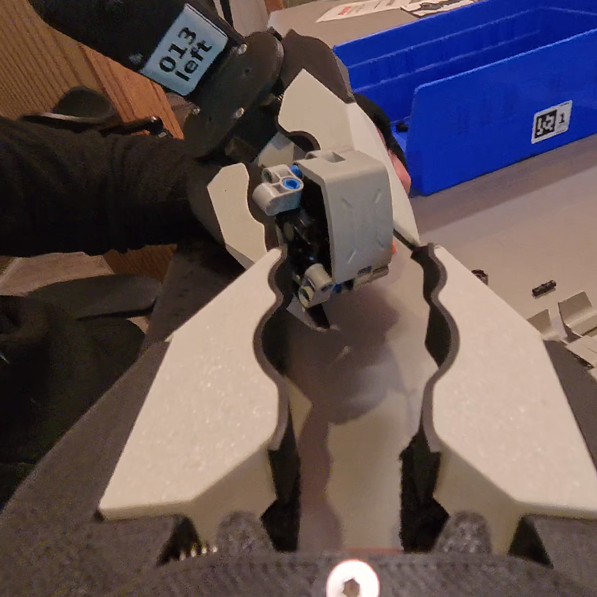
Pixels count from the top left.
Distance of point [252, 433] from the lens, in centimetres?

7.4 cm.

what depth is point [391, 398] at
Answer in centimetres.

It's 24.9 cm away.

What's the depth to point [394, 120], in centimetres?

It's 52.0 cm away.

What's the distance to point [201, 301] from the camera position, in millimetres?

334 mm or so.

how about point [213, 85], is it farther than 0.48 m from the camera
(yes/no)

no

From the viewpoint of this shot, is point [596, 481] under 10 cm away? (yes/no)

yes

